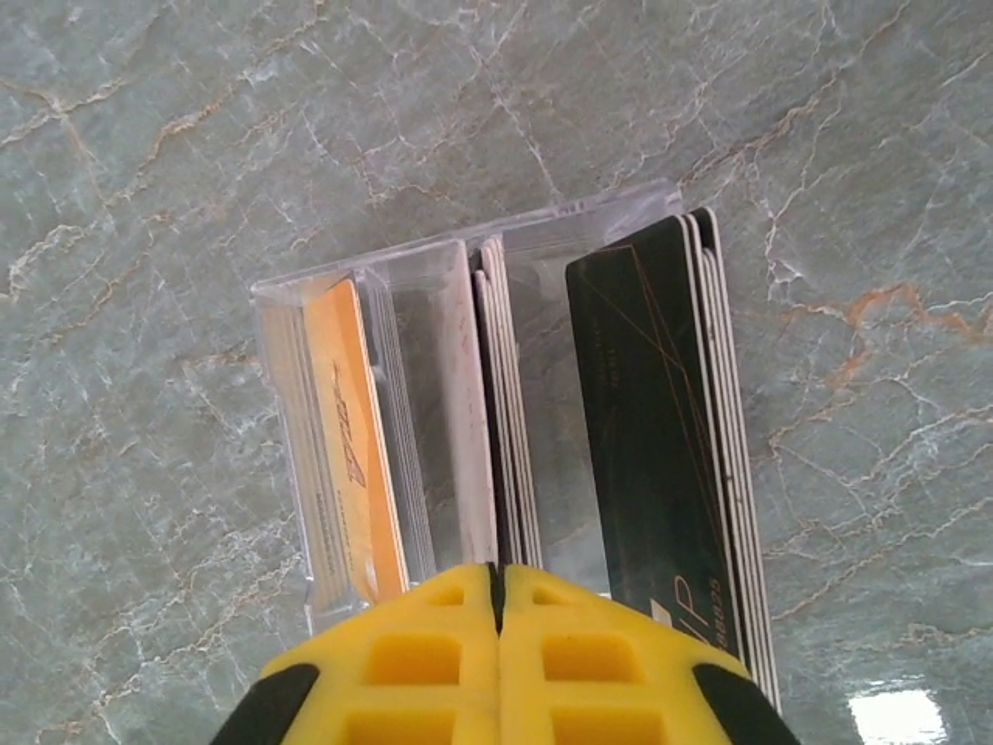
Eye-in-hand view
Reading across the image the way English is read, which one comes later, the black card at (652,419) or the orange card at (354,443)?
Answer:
The black card.
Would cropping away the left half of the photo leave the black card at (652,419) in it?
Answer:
Yes.
